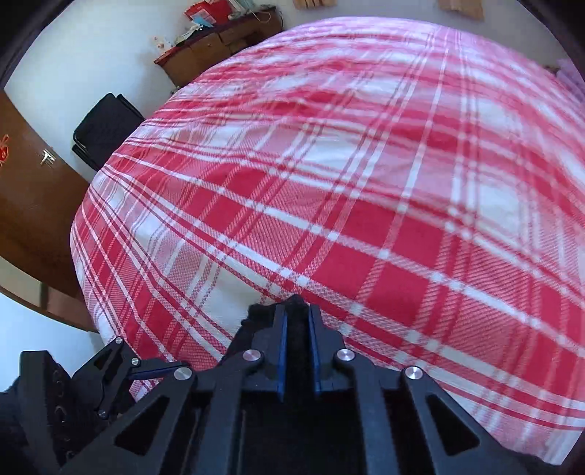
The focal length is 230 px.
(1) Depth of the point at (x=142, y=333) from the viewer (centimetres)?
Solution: It's 18.8 cm away.
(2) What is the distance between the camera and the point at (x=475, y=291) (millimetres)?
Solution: I'd say 107 mm.
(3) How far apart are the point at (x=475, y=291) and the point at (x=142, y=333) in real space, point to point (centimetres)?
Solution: Around 29.5 cm.
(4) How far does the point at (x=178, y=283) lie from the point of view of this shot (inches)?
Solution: It's about 7.5 in away.
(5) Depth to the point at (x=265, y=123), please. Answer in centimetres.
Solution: The point at (x=265, y=123) sits about 25.2 cm away.
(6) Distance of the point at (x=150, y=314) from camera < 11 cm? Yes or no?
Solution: no
